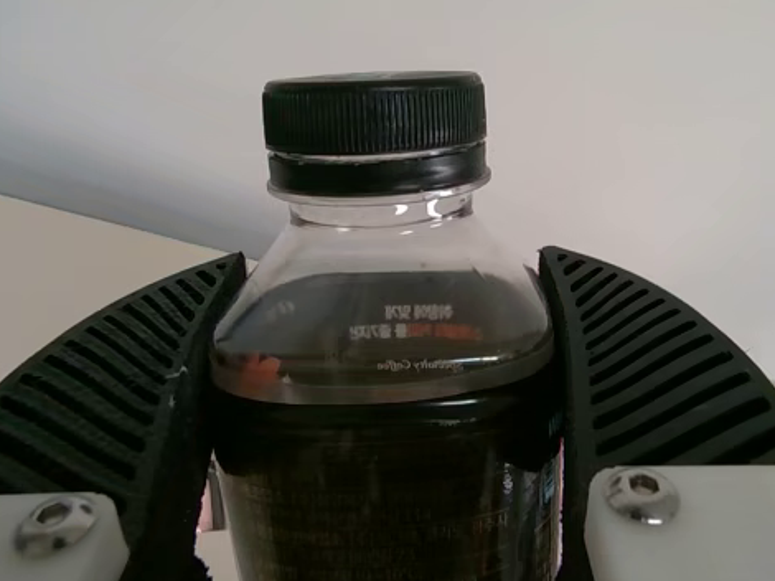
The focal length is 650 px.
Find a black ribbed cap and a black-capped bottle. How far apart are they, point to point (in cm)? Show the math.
Black ribbed cap: pixel (353, 116), depth ≈ 9.6 cm
Black-capped bottle: pixel (386, 421), depth ≈ 8.7 cm
Offset across the image ≈ 4.3 cm
Depth offset = 9.6 − 8.7 = 0.9 cm
Straight-line distance = √(offset across the image² + depth offset²) = √(4.3² + 0.9²) = 4.4 cm
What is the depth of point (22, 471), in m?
0.077
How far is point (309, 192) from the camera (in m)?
0.101
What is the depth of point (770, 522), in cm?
6.4
